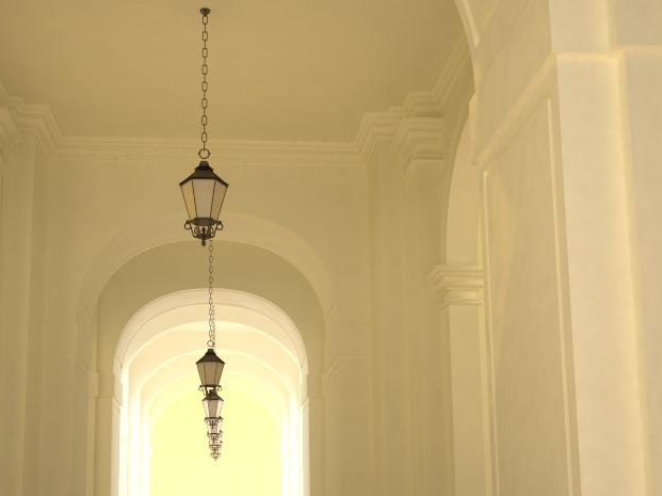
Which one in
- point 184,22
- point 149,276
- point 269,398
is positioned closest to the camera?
point 184,22

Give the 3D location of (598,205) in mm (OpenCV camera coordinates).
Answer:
(1272, -195, 4560)

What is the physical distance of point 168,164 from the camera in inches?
525

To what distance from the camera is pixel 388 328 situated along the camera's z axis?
12003mm

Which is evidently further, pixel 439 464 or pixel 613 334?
pixel 439 464

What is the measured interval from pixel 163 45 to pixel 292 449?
20.6m

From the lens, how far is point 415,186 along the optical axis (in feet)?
39.1

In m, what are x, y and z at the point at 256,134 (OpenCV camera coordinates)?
(-1.04, -1.54, 13.21)

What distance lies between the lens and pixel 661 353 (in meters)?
4.28

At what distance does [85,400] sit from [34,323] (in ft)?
6.46

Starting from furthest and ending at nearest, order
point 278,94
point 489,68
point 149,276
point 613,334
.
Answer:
point 149,276 → point 278,94 → point 489,68 → point 613,334

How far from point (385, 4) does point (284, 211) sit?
3.99 meters

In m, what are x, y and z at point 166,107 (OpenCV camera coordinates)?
(-2.12, -1.79, 12.29)

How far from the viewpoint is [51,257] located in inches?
503

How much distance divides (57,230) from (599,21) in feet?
31.5

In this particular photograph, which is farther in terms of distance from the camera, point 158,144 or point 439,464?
point 158,144

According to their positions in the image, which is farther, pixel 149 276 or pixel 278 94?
pixel 149 276

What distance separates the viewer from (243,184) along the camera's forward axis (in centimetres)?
1339

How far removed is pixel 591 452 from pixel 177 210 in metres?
9.66

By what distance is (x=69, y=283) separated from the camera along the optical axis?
41.6ft

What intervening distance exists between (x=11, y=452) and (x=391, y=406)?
4738mm

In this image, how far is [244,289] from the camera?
1756 centimetres

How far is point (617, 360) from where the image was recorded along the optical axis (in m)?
4.35
